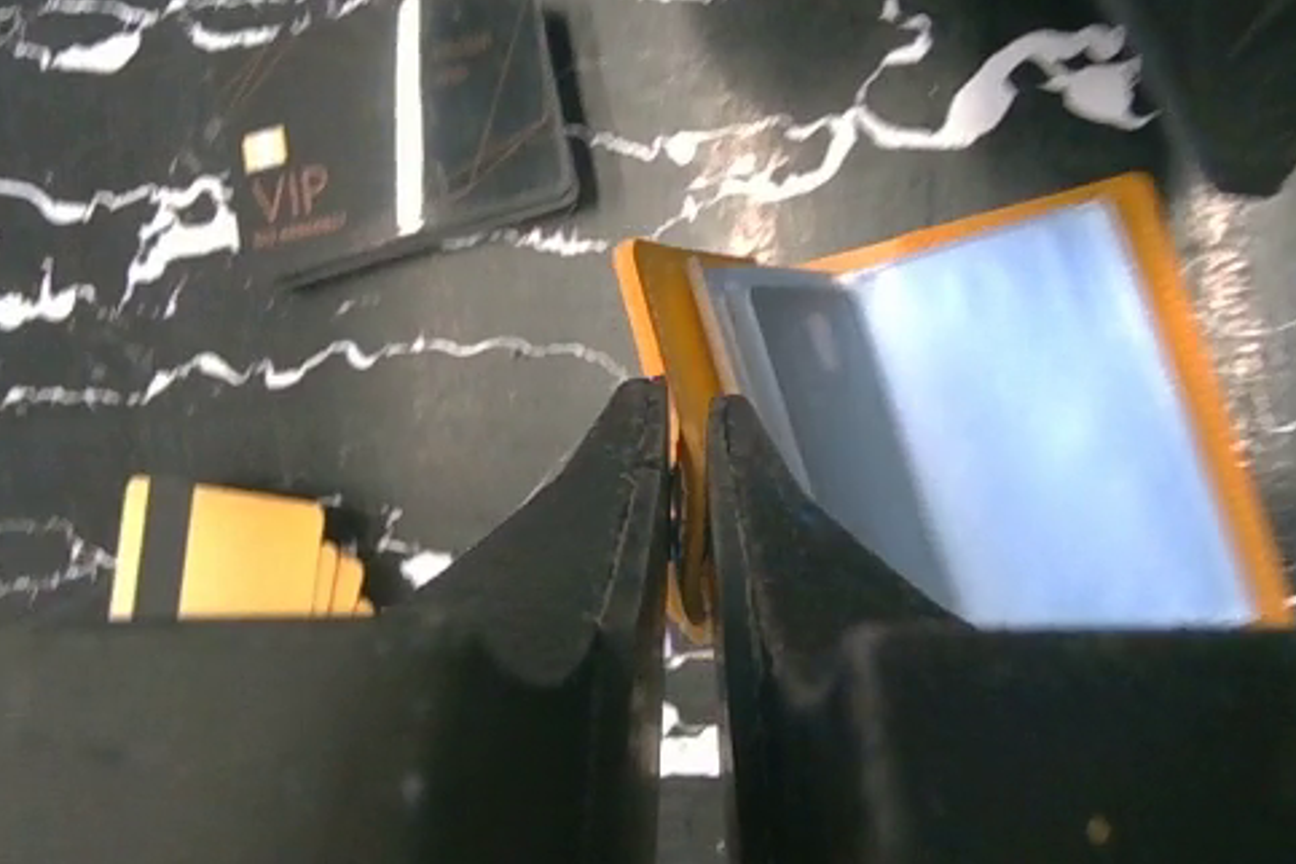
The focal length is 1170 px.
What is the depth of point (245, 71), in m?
0.288
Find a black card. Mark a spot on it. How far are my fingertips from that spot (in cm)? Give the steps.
Where the fingertips would meet: at (685, 417), depth ≈ 14.9 cm
Black card: at (387, 114), depth ≈ 27.9 cm
Ahead = object depth - fingertip depth = 27.9 - 14.9 = 13.0 cm
Right of the fingertips ≈ -7.3 cm
Down from the fingertips ≈ -5.7 cm
Distance = √(ahead² + right² + down²) = √(13.0² + (-7.3)² + (-5.7)²) = 16.0 cm
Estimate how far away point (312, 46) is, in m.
0.285
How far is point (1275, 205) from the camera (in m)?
0.253
